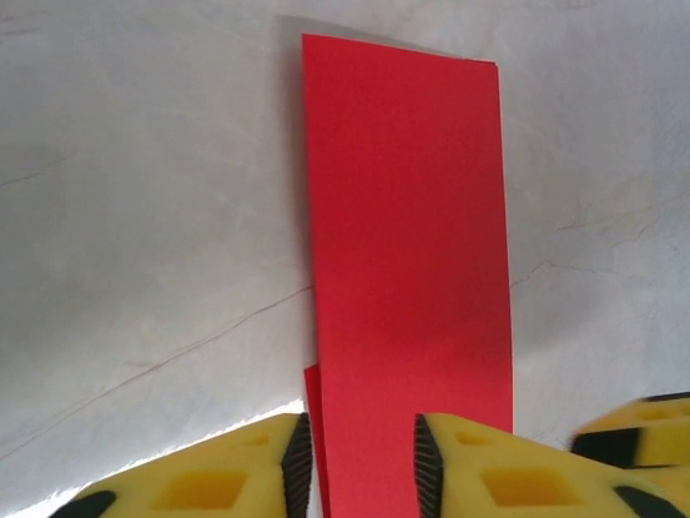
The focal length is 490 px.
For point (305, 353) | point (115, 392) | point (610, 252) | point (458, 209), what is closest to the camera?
point (115, 392)

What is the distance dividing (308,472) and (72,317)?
0.220 ft

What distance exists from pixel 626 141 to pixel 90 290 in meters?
0.259

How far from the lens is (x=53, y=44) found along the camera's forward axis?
0.107 m

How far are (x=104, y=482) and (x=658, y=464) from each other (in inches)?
5.89

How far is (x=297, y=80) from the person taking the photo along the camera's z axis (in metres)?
0.141

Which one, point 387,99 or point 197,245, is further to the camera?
point 387,99

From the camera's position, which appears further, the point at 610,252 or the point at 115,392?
the point at 610,252

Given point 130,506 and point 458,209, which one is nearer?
point 130,506

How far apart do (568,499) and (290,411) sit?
10.2 cm

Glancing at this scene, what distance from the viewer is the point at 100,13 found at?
11.1 cm

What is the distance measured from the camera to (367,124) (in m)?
0.156

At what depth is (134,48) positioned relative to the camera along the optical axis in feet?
0.381

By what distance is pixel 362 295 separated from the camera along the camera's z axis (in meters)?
0.161

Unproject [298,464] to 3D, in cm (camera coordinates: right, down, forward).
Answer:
(-0.7, 3.3, 8.0)

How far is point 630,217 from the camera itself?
26.3 centimetres

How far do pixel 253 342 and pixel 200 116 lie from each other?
2.51 inches

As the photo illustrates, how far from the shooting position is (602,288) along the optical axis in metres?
0.253

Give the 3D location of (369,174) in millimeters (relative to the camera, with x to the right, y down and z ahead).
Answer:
(8, -27, 158)

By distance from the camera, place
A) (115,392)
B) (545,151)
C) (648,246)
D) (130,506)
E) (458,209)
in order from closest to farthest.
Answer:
(130,506)
(115,392)
(458,209)
(545,151)
(648,246)

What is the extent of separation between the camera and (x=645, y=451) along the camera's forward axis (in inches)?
5.65

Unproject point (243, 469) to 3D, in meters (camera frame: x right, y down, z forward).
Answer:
(-0.014, 0.030, 0.071)

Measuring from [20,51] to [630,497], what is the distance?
0.135 m
